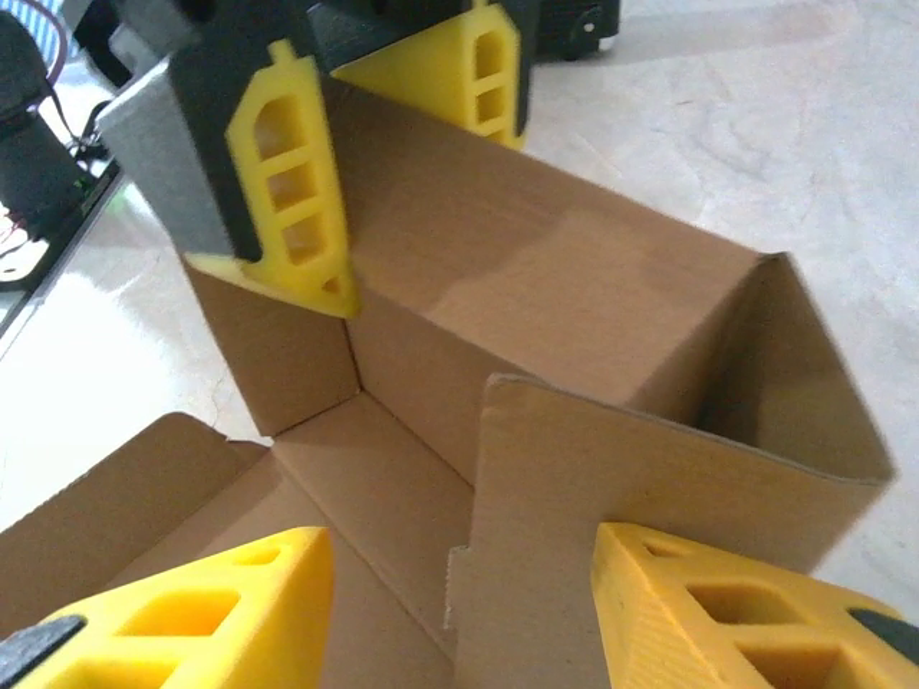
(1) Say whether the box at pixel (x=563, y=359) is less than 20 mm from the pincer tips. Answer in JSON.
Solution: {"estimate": false}
